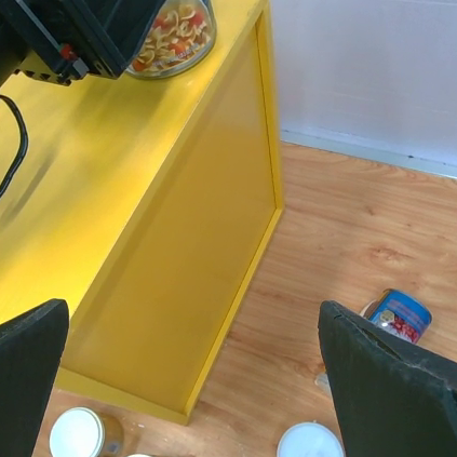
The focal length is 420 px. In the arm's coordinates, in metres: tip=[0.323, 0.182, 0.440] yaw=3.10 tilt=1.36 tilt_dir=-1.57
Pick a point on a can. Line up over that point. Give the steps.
Can: at (397, 312)
Spot straight below the gripper: (270, 431)
Gap right in the picture ~ 0.159 m
Gap up in the picture ~ 0.120 m
Picture right, in the arm's axes = (cos(yaw), sin(yaw)) = (cos(3.10), sin(3.10)) = (-0.999, 0.042)
Picture up, in the arm's axes = (-sin(yaw), cos(yaw)) = (-0.042, -0.999)
Move = gap right * picture right + gap up * picture up = 0.159 * (-0.999, 0.042) + 0.120 * (-0.042, -0.999) = (-0.164, -0.113) m
Goal = tip + move = (0.323, 0.182) + (-0.164, -0.113) = (0.159, 0.069) m
Distance to move = sqrt((-0.164)**2 + (-0.113)**2) = 0.199 m
Lined up to begin with (within 0.02 m)? 0.199 >= 0.02, so no
